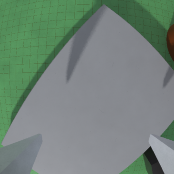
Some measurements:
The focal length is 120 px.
hand lateral shift for the block seen at (154, 166) (inches; use signs: + is right) = +3.3
the block seen at (154, 166) along-axis offset from the jaw tips (inches) = 0.5
the block seen at (154, 166) height off gripper centerline, wrist view (inches; positive means up) = -2.4
